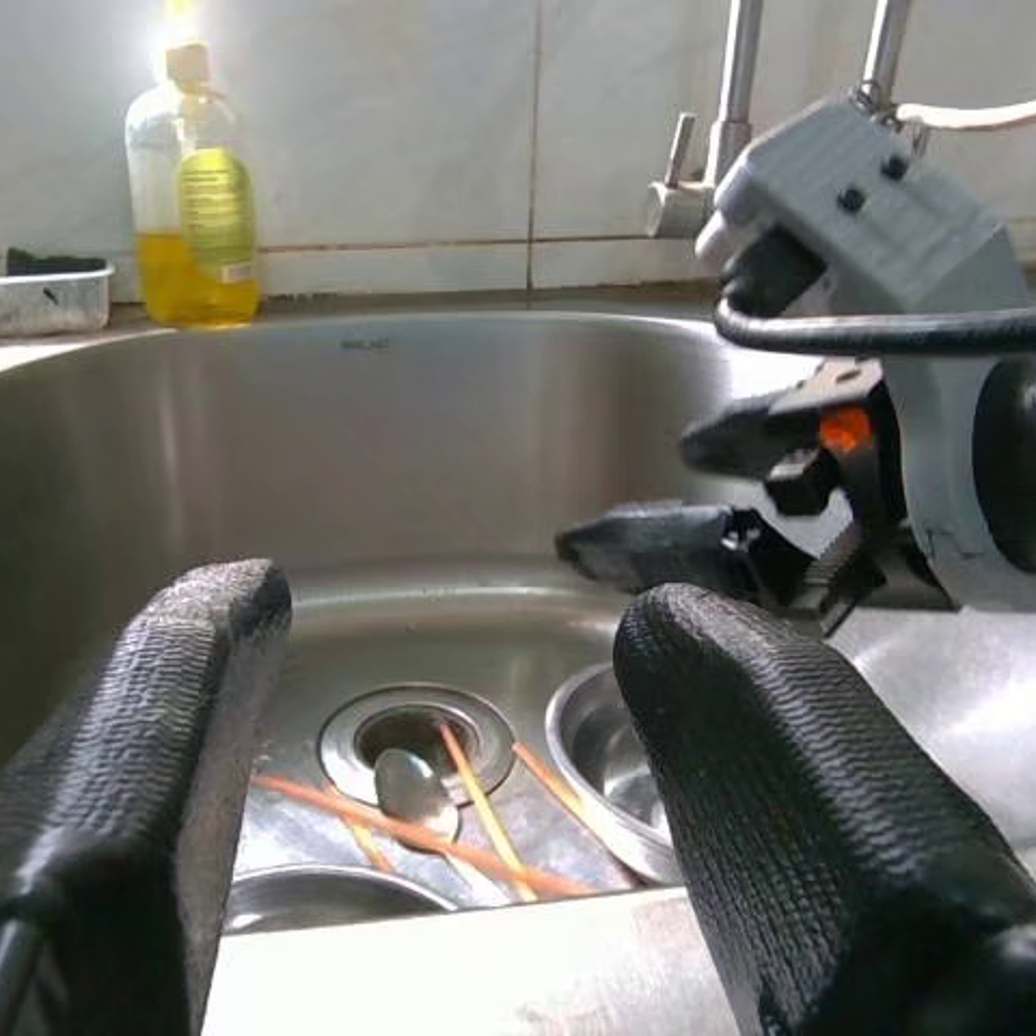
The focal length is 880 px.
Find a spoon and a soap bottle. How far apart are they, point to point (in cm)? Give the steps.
Spoon: pixel (411, 788), depth ~ 44.5 cm
Soap bottle: pixel (188, 178), depth ~ 49.3 cm
Difference in the image plane ~ 35.0 cm
Depth difference = 49.3 - 44.5 = 4.8 cm
Distance = sqrt(difference in the image plane**2 + depth difference**2) = sqrt(35.0**2 + 4.8**2) = 35.3 cm
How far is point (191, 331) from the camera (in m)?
0.525
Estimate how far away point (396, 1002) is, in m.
0.113
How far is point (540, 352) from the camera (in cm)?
55.2
